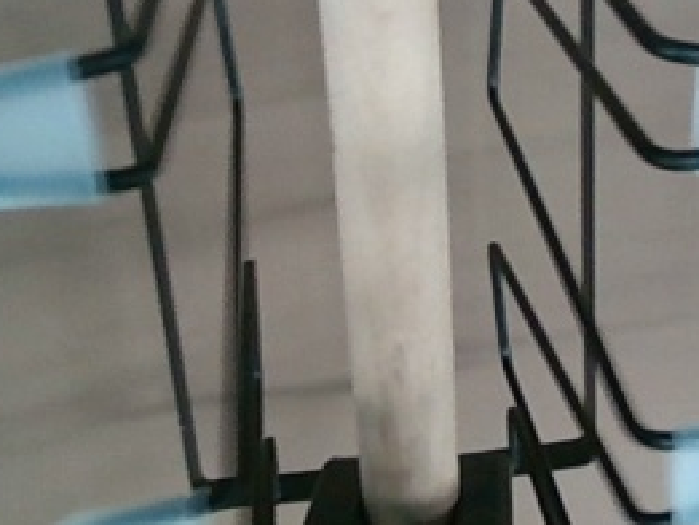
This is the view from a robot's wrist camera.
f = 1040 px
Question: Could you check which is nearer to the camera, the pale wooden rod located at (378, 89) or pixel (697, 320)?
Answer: It's the pale wooden rod located at (378, 89).

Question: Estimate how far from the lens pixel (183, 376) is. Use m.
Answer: About 0.419 m.

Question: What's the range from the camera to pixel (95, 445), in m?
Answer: That's 0.446 m.

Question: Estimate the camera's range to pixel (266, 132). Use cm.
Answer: Roughly 38.6 cm.

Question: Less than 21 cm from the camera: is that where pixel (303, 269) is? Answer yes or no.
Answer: No

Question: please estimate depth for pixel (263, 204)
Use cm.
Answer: I'd estimate 40.0 cm.

